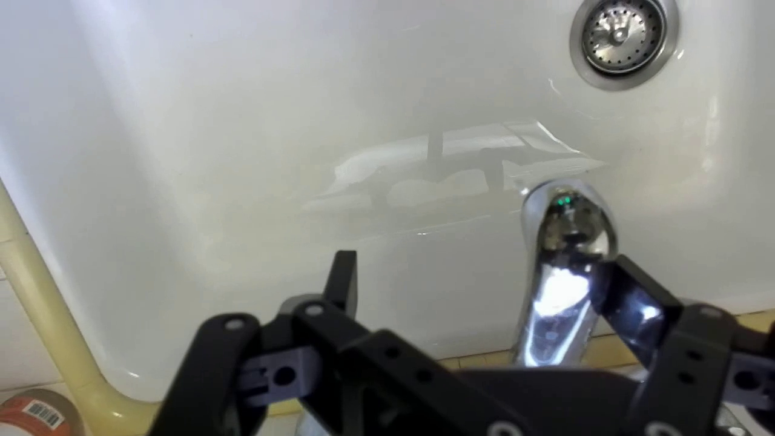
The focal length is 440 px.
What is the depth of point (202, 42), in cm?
48.1
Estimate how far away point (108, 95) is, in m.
0.472
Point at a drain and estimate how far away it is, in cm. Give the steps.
Pixel: (625, 29)
Edge pixels: (570, 45), (675, 45)
Apparent size = 675 - 570 = 105 px
Physical size ≈ 11.0 cm
Depth = focal length * physical size / apparent size = 440 * 11.0 / 105 = 46.1 cm
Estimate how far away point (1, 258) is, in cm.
38.0
